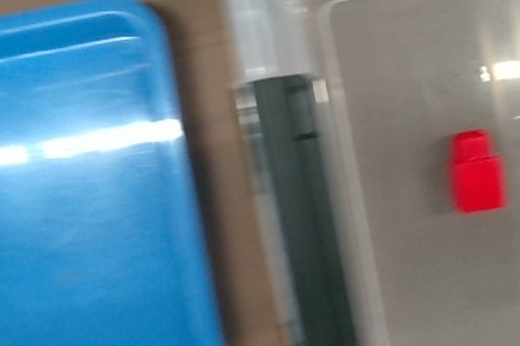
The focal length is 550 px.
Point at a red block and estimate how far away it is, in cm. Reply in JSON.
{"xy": [475, 168], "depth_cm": 38.5}
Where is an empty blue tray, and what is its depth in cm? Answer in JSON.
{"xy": [30, 223], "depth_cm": 45.1}
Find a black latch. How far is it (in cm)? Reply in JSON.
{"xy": [309, 265], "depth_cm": 26.4}
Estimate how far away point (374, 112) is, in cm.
42.5
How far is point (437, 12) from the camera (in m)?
0.412
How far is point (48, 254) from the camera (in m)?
0.454
